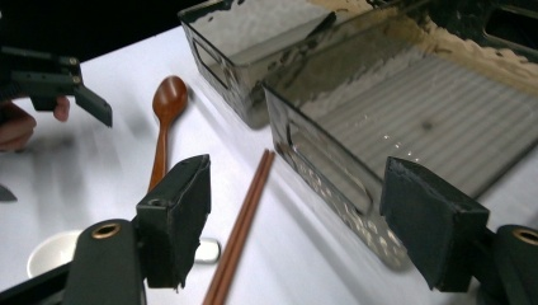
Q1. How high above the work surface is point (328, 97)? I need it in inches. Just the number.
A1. 0.8

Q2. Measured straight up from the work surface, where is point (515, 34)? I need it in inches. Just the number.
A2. 1.4

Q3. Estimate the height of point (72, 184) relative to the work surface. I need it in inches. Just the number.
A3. 0.0

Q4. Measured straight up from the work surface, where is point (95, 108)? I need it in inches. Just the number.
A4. 2.2

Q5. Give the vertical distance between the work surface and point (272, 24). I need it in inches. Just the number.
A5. 0.8

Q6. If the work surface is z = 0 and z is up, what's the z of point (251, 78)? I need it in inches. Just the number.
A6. 2.4

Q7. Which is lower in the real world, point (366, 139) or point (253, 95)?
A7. point (366, 139)

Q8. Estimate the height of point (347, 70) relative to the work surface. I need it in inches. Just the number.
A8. 1.6

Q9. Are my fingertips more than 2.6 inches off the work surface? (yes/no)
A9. Yes

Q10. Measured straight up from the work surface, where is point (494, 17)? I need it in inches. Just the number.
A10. 1.8

